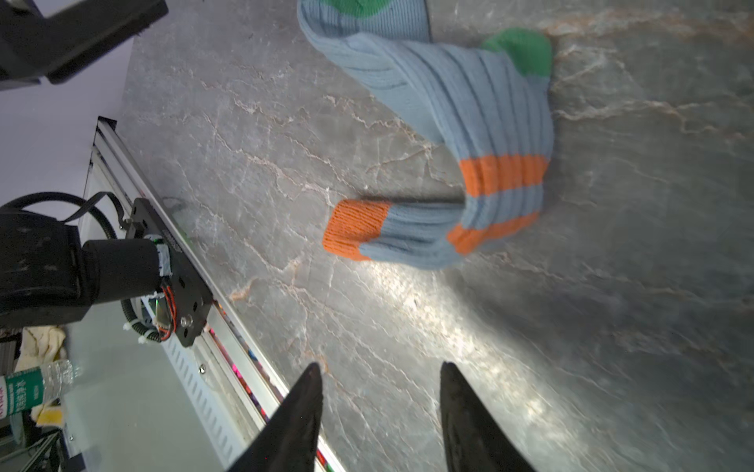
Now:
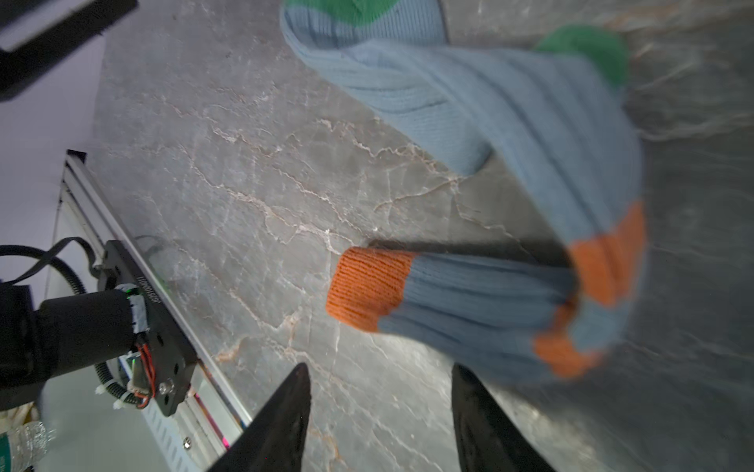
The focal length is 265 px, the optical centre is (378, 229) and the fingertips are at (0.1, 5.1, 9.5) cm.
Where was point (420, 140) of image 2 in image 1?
[401, 113]
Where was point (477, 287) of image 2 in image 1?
[431, 220]
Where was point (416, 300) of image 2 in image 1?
[389, 233]
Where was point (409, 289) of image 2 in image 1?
[385, 227]
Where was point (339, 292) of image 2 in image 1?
[333, 231]
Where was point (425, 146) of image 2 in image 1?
[405, 118]
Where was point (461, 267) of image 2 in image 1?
[424, 209]
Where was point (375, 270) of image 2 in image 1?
[362, 214]
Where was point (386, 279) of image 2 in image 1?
[369, 220]
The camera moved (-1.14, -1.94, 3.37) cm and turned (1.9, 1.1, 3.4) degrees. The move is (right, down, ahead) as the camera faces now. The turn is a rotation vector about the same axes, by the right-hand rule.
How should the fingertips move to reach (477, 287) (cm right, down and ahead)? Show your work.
Same point in image 1: (431, 220)
Lens distortion: small, but non-square pixels can throw off triangulation
Depth by eye ≈ 10.8 cm
Right of the camera ≈ 4.0 cm
Down from the camera ≈ 2.2 cm
Offset = (right, down, depth) - fingertips = (4.0, 2.2, 10.8) - (0.1, 5.1, 9.5) = (3.9, -2.9, 1.3) cm
Is that point where the fingertips would close? no
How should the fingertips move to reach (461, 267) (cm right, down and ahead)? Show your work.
Same point in image 1: (424, 209)
Lens distortion: small, but non-square pixels can throw off triangulation
Depth by eye ≈ 11.2 cm
Right of the camera = (x - centre x) * depth / focal length = (461 - 378) * 11.2 / 265 = 3.5 cm
Down from the camera = (y - centre y) * depth / focal length = (267 - 229) * 11.2 / 265 = 1.6 cm
Offset = (right, down, depth) - fingertips = (3.5, 1.6, 11.2) - (0.1, 5.1, 9.5) = (3.4, -3.5, 1.7) cm
Is that point where the fingertips would close? no
